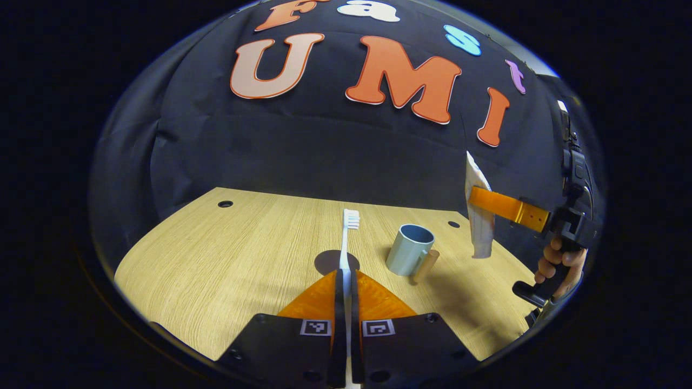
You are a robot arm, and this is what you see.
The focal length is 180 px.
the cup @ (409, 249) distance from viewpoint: 29 cm
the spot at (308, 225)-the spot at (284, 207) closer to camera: The spot at (308, 225)
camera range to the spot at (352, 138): 51 cm
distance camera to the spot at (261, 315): 6 cm
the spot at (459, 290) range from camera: 26 cm
